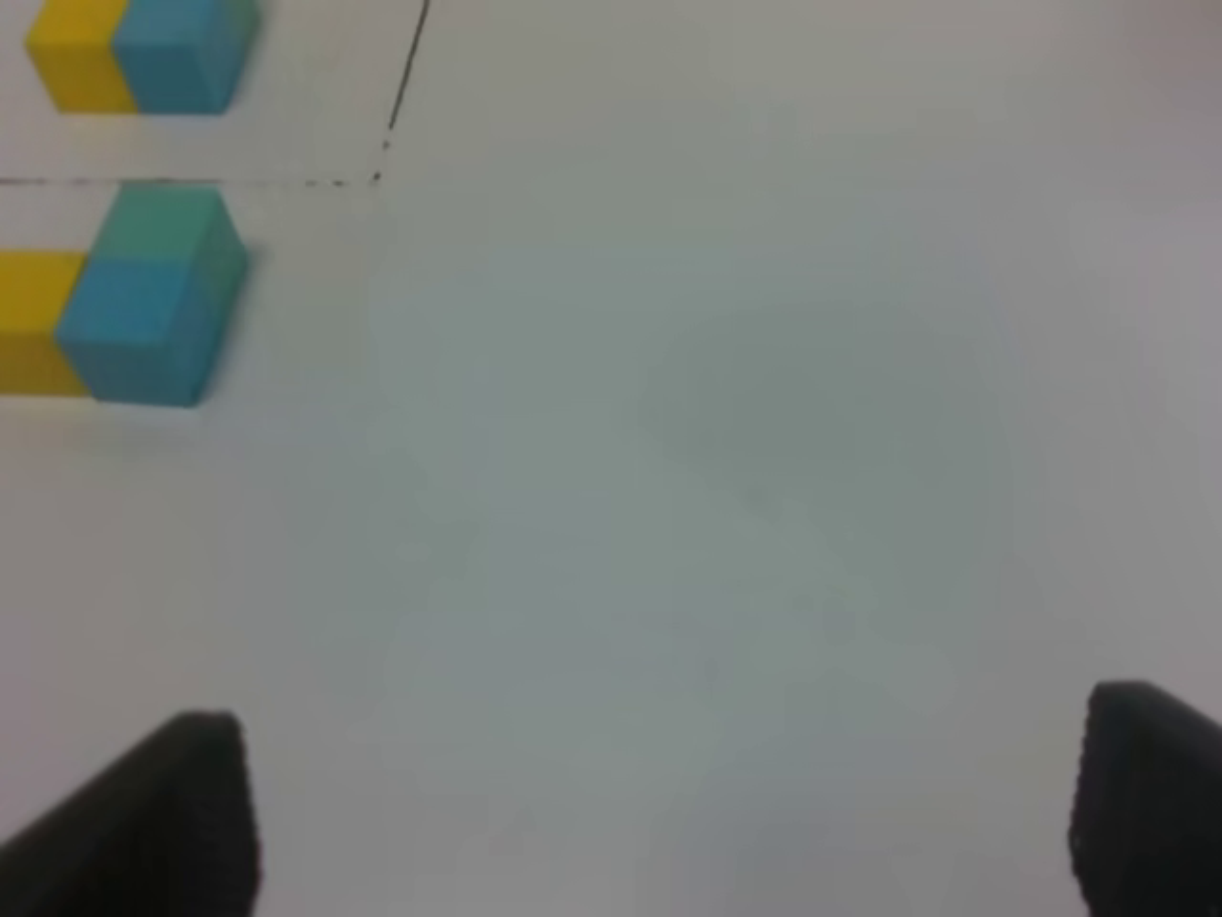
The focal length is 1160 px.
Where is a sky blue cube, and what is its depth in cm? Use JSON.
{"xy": [155, 325], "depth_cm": 42.0}
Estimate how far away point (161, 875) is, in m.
0.099
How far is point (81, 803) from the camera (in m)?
0.096
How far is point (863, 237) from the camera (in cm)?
48.2
